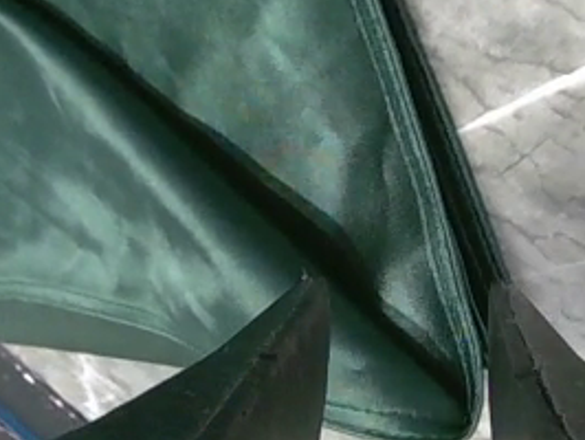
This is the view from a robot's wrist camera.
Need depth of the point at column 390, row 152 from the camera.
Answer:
The depth is 17.5 centimeters.
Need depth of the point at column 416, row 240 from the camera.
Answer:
The depth is 17.9 centimeters.
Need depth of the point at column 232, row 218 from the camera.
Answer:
The depth is 20.9 centimeters.
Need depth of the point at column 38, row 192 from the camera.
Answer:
The depth is 27.8 centimeters.
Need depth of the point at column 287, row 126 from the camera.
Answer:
The depth is 19.4 centimeters.
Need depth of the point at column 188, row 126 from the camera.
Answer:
The depth is 21.5 centimeters.
